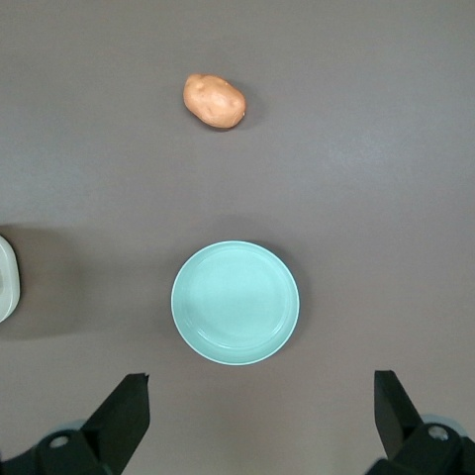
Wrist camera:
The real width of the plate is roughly twenty centimetres.
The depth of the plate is sixty-one centimetres.
